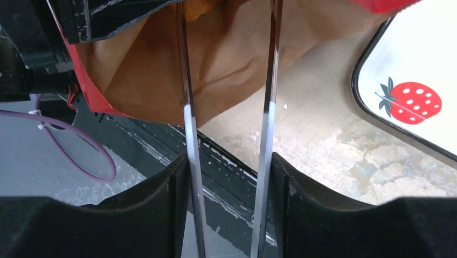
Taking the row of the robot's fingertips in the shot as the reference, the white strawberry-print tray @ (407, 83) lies above it.
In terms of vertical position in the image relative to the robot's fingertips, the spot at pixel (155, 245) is further down.
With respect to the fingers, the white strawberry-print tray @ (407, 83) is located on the right.
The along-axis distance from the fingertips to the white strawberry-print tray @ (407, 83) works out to 4.4 in.
